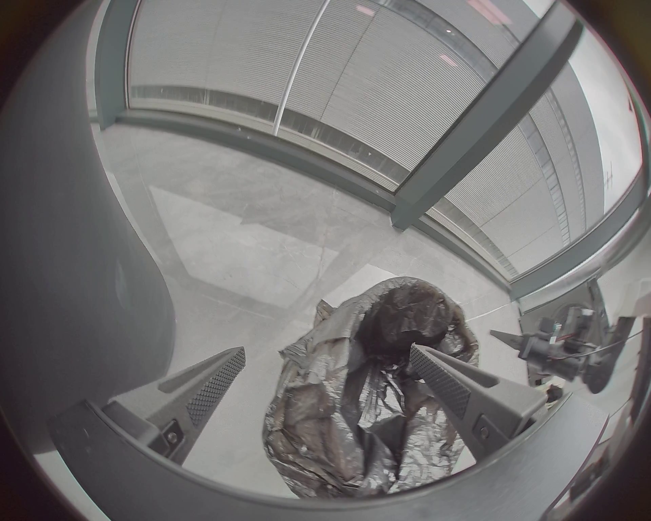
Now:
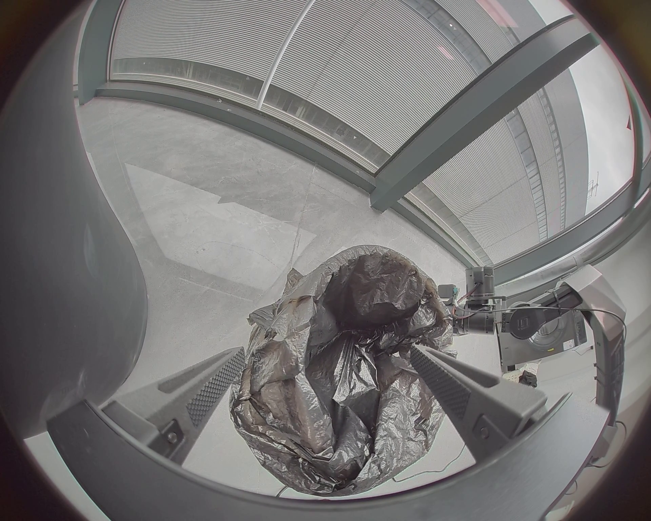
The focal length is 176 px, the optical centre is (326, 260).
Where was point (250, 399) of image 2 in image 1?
[282, 430]
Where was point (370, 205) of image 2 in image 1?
[391, 224]
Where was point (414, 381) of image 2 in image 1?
[440, 408]
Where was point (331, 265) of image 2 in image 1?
[363, 303]
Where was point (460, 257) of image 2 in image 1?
[483, 270]
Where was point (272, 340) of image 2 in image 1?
[310, 382]
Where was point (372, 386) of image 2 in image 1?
[398, 412]
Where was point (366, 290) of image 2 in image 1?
[394, 319]
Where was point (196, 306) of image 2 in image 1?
[224, 331]
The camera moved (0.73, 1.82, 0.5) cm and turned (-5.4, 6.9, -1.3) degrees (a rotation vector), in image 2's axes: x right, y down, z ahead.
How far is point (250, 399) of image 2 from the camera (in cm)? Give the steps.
Same point in image 1: (282, 430)
Lens distortion: too large to triangulate
Estimated depth ~ 10.0 cm
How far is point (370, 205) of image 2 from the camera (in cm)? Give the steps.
Same point in image 1: (391, 224)
Lens distortion: small
Corrected for the turn = (391, 224) rotated by (5.4, -6.9, 1.3) degrees = (370, 209)
Shift in y = 209 - 205 = 4 px, too small to triangulate
Estimated depth ~ 69.3 cm
